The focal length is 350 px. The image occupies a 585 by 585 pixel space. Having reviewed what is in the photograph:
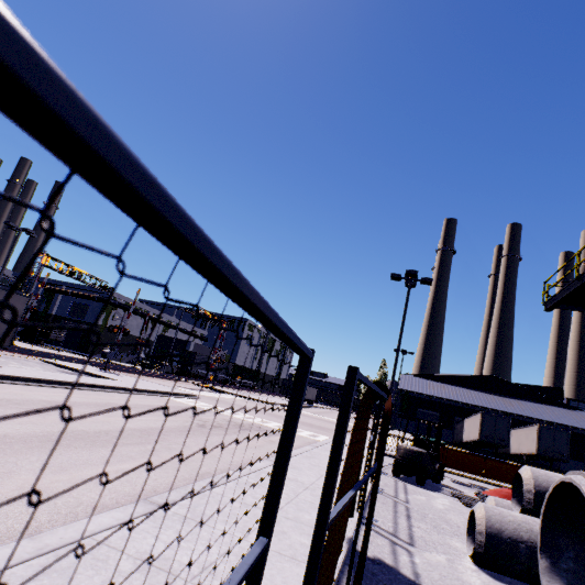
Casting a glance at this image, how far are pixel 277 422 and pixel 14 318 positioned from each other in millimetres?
23994

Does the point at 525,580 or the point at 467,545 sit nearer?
the point at 525,580

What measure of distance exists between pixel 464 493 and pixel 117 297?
5935 centimetres

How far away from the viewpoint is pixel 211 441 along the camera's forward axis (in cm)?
1158

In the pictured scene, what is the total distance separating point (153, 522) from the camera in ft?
14.1

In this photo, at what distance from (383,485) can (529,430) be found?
105ft

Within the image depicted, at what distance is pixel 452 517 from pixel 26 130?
10793 millimetres

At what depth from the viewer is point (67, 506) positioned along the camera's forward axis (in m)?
4.83

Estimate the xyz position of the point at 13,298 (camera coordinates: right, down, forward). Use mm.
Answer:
(-13312, 378, 17541)

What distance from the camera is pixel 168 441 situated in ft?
33.3

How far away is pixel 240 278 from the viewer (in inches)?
22.1

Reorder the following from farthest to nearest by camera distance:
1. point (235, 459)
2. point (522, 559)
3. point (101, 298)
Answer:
point (101, 298) → point (235, 459) → point (522, 559)

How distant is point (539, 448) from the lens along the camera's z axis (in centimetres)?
3059

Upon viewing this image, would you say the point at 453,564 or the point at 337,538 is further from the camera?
the point at 453,564

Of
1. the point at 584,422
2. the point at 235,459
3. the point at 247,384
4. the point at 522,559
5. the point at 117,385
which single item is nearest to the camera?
the point at 522,559

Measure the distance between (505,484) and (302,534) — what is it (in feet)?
53.2

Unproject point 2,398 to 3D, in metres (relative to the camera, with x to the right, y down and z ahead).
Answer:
(-8.73, 3.25, 10.86)

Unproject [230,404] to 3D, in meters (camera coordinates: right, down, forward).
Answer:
(-5.08, 9.30, 28.70)

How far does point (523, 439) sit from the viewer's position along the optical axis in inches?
1345

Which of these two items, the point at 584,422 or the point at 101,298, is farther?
the point at 101,298

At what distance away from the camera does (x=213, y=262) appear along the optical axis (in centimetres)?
47

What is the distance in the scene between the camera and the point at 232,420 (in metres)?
18.3

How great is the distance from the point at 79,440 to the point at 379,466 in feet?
27.2
